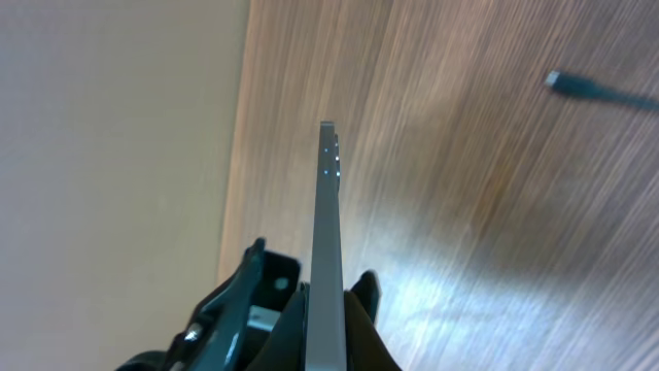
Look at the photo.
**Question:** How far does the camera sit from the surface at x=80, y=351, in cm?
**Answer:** ~50.5 cm

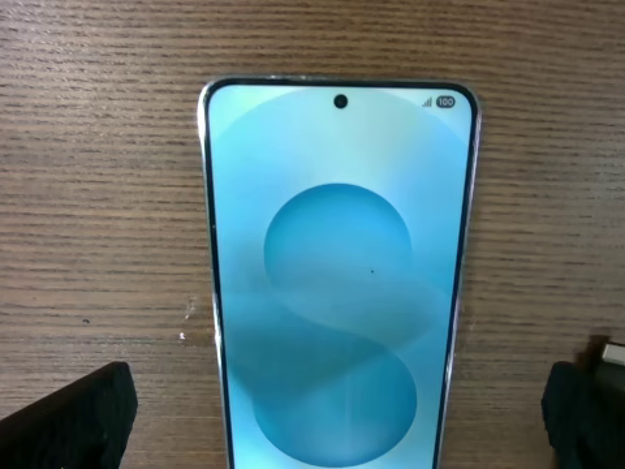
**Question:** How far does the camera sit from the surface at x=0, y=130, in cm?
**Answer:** ~11.9 cm

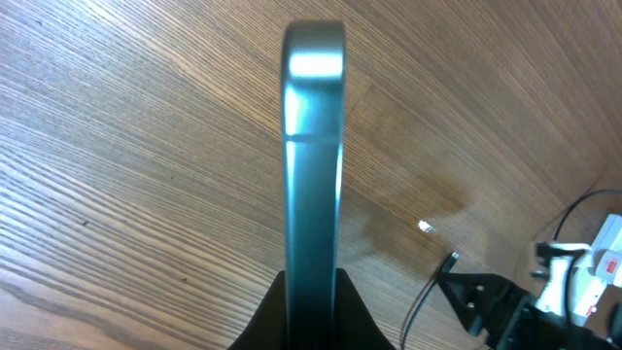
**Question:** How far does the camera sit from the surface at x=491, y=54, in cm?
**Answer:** ~36.5 cm

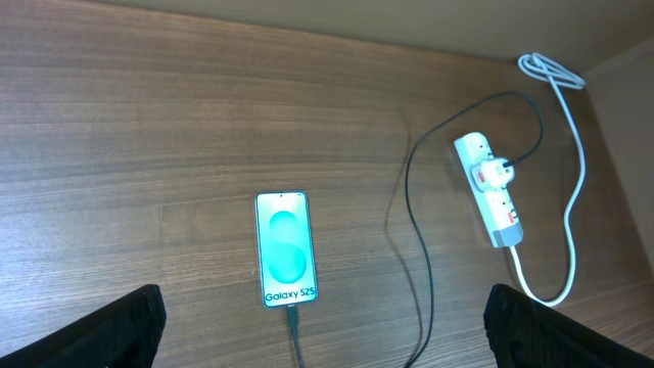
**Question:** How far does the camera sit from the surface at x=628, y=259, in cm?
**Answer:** ~70.3 cm

